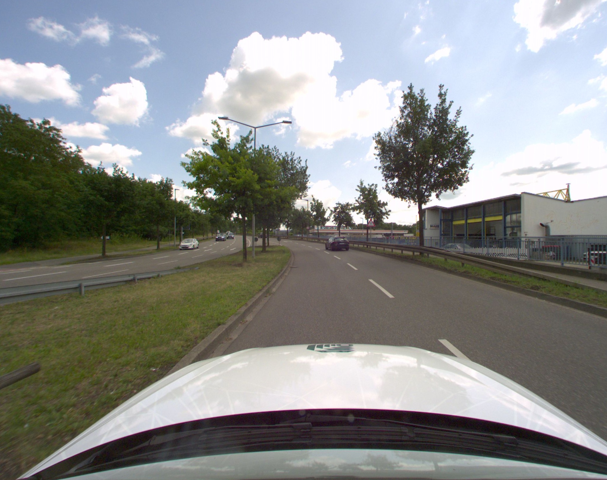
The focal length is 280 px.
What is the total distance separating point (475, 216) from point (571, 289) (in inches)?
1214

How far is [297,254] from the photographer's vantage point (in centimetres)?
2429

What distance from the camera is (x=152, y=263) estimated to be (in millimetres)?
20343

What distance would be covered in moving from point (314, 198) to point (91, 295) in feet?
151

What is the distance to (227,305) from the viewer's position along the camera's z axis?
19.5 feet

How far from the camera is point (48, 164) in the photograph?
3099 cm

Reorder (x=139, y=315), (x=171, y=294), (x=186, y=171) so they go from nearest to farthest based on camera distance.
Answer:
(x=139, y=315) < (x=171, y=294) < (x=186, y=171)

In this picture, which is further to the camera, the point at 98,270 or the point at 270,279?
the point at 98,270

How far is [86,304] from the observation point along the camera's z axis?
6972 millimetres

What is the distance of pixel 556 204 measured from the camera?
25.4m

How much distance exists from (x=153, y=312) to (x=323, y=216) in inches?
1869

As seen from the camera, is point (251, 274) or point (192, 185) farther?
point (192, 185)

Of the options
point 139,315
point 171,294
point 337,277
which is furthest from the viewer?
point 337,277

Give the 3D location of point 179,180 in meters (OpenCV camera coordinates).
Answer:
(-5.99, -2.91, 14.43)

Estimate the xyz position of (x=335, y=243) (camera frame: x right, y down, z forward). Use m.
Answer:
(3.18, 0.34, 26.85)

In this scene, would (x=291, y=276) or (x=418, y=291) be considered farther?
(x=291, y=276)

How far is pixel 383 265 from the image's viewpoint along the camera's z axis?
45.2ft

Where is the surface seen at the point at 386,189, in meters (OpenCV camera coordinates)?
(5.51, -3.27, 18.17)

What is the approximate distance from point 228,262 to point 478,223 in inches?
1443

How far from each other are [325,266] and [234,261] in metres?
6.27

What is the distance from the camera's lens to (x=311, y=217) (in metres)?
64.1

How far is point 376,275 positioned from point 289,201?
26.0 ft

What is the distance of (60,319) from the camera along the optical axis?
5689 millimetres
